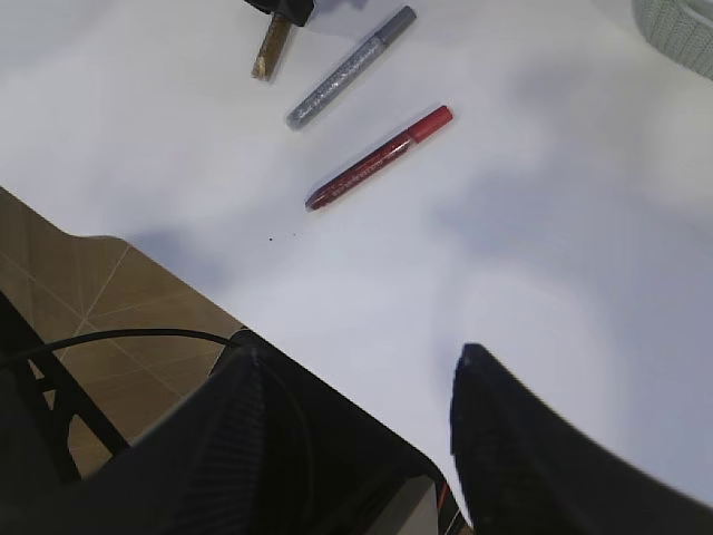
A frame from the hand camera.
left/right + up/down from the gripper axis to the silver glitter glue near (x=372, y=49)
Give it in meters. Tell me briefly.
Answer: Go 0.022 meters right and 0.036 meters up.
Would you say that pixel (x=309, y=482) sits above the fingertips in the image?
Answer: No.
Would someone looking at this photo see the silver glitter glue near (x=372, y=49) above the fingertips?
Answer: Yes.
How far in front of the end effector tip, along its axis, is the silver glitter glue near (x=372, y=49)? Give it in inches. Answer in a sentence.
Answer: In the gripper's forward direction, the gap from the tips to the silver glitter glue near (x=372, y=49) measures 13.9 inches.
